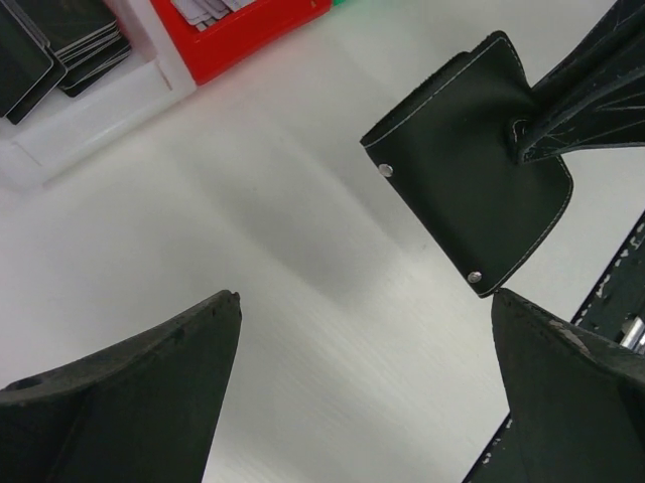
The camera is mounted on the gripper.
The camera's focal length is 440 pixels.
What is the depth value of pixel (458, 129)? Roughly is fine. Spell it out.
seven inches
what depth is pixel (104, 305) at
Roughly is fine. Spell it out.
twelve inches
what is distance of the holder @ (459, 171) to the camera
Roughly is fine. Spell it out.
seven inches
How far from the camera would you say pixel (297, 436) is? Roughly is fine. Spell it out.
twelve inches
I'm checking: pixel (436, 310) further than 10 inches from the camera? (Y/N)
Y
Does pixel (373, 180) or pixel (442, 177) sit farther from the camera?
pixel (373, 180)
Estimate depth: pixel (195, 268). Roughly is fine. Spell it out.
twelve inches
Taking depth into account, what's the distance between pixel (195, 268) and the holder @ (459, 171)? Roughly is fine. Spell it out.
eight inches
